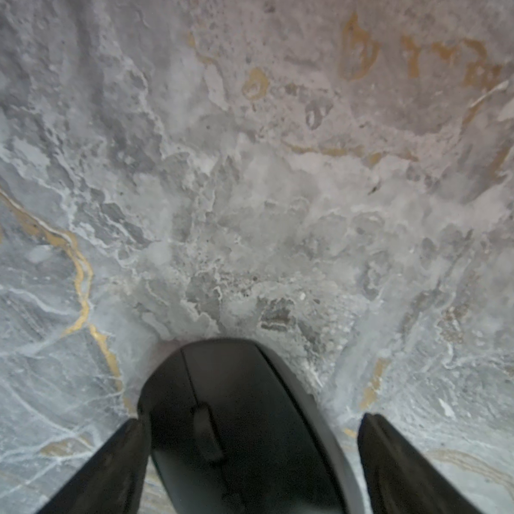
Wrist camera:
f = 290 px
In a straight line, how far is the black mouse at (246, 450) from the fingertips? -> 0.8 centimeters.
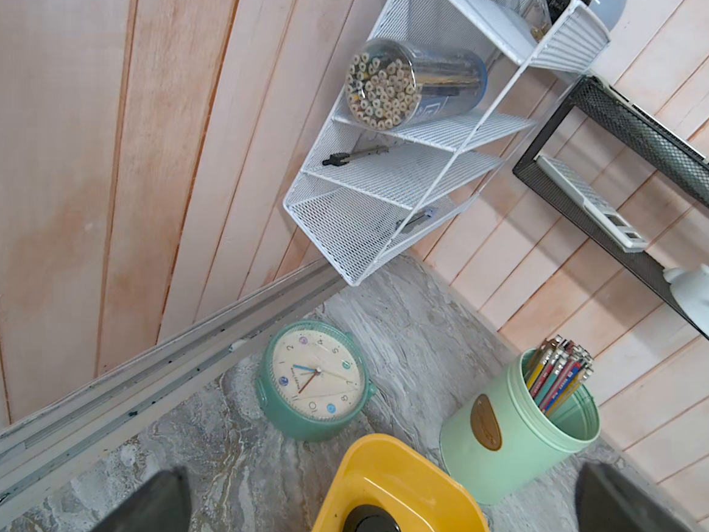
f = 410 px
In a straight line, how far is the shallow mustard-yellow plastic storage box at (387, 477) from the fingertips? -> 37.7 centimeters.
